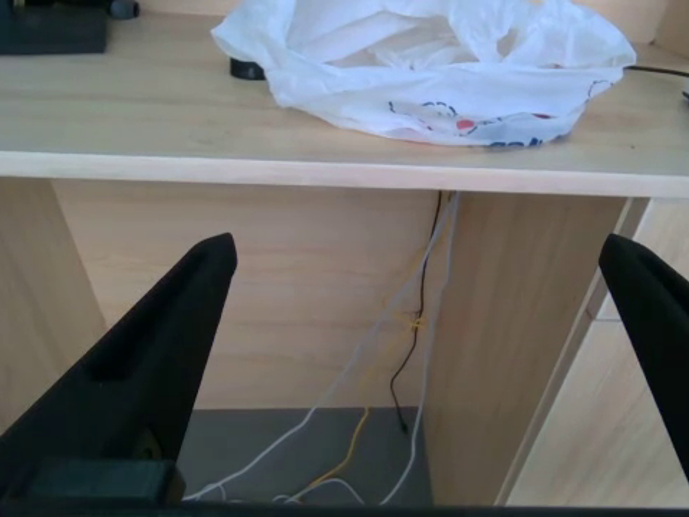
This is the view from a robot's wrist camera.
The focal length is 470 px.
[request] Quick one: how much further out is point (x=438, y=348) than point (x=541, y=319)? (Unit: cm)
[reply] 48cm
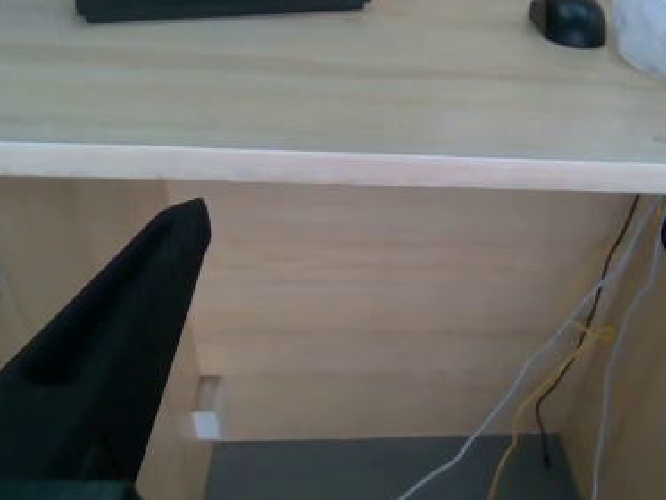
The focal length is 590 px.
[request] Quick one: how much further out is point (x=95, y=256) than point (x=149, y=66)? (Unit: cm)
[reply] 28cm
